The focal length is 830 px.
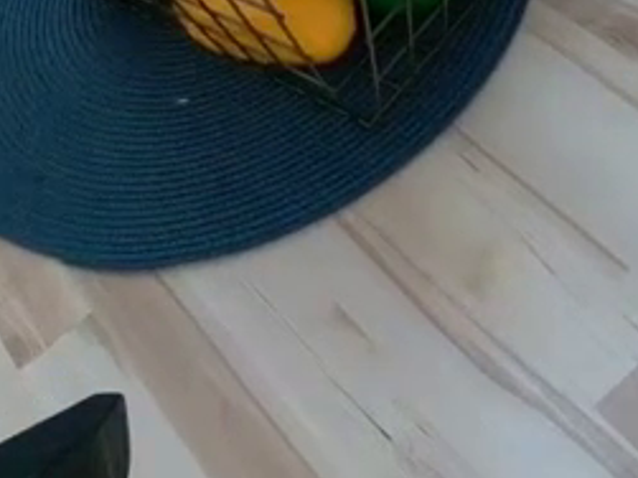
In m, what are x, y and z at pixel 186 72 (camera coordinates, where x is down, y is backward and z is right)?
(-0.087, -0.445, -0.070)

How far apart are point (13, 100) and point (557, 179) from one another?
0.300 meters

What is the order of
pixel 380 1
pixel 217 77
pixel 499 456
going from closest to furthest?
1. pixel 499 456
2. pixel 380 1
3. pixel 217 77

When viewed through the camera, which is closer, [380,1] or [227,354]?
[227,354]

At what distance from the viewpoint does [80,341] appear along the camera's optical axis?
1.237 feet

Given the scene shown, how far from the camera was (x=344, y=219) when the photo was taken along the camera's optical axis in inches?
14.61

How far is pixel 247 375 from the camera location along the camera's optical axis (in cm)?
34.5

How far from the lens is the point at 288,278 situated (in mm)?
363

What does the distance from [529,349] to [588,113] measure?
114mm

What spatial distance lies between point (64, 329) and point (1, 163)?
0.117 m

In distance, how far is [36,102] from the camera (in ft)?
1.526

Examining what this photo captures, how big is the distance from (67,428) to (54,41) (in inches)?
17.07

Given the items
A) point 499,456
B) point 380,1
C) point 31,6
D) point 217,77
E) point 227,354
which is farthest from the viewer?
point 31,6

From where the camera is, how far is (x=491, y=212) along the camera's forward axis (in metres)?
0.352

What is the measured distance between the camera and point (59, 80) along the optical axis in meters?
0.469

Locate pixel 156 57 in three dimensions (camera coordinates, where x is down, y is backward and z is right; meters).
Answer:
(-0.097, -0.458, -0.088)

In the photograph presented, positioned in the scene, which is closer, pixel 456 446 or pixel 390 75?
pixel 456 446

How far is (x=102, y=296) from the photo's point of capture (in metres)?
0.386

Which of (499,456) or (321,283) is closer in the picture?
(499,456)

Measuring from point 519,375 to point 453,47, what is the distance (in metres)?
0.168

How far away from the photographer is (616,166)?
0.347 meters

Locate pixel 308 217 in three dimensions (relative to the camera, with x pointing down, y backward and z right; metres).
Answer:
(-0.009, -0.375, -0.005)

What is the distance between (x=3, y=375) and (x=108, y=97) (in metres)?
0.158
